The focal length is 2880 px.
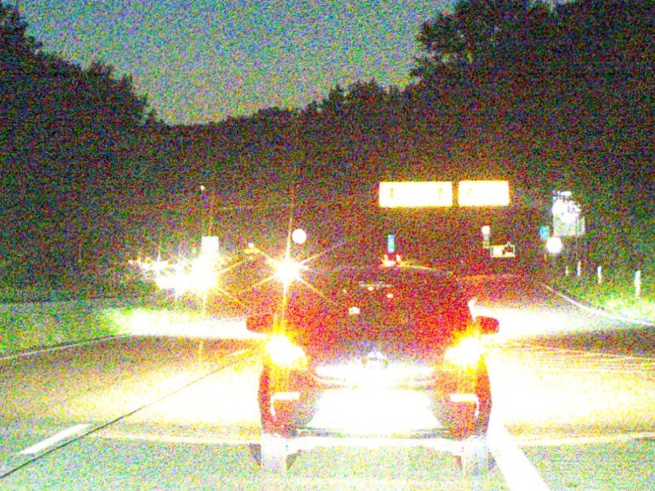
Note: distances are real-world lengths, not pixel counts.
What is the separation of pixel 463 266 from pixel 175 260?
5963 centimetres

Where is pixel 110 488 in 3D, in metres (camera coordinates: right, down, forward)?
(-1.46, 1.62, 19.32)

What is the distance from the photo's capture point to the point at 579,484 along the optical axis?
19809 mm

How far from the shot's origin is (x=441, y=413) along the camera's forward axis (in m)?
18.8

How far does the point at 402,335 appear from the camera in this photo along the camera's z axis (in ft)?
62.3

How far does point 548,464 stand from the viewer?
72.0 feet

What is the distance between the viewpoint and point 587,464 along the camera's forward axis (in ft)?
72.0

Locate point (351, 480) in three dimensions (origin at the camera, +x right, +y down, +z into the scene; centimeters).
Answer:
(17, 163, 2007)

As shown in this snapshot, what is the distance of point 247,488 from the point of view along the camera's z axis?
759 inches

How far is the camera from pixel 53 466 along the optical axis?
21.0 metres

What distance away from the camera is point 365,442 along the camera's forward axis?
18.7 metres

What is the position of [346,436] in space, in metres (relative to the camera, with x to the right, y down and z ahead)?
(0.12, 1.23, 18.74)

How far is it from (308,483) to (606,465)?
356 cm

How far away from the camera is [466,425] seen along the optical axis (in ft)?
61.7
